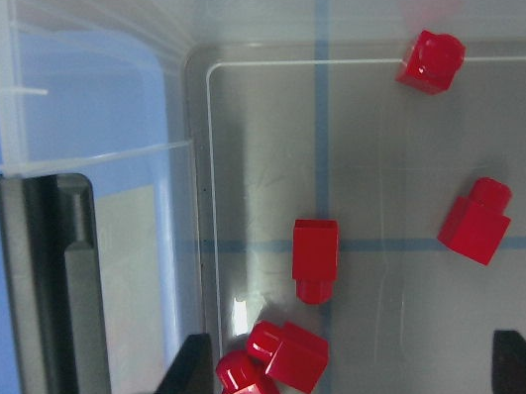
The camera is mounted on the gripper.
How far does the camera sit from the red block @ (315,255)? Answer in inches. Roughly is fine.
Approximately 12 inches
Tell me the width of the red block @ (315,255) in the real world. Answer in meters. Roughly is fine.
Approximately 0.03 meters
